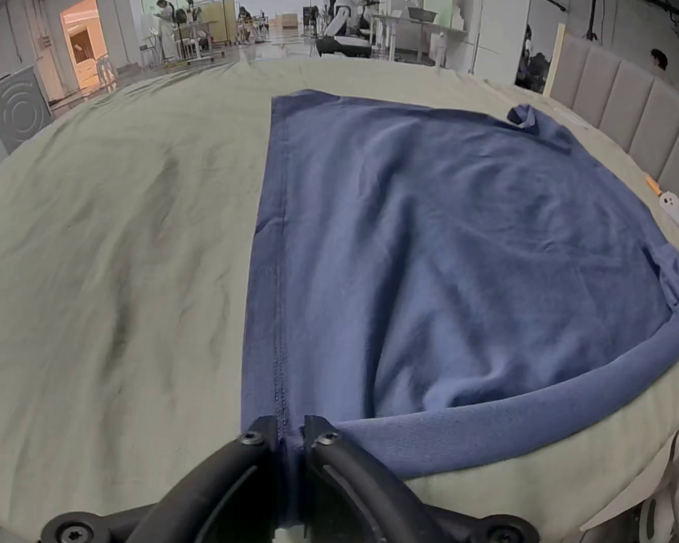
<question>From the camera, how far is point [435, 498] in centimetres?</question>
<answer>10.1 centimetres.</answer>
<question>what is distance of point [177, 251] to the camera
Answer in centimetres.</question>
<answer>18.2 centimetres.</answer>
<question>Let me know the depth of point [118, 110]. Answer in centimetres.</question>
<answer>45.5 centimetres.</answer>
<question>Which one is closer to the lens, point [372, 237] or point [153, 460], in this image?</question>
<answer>Point [153, 460].</answer>
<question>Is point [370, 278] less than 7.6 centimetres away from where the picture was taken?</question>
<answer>No.</answer>
